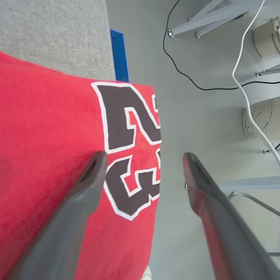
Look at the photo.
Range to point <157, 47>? 88.8 centimeters.
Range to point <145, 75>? 81.1 centimeters.
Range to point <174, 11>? 99.0 centimeters.
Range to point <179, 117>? 92.7 centimeters.
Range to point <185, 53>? 101.9 centimeters.
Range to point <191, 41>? 105.9 centimeters.
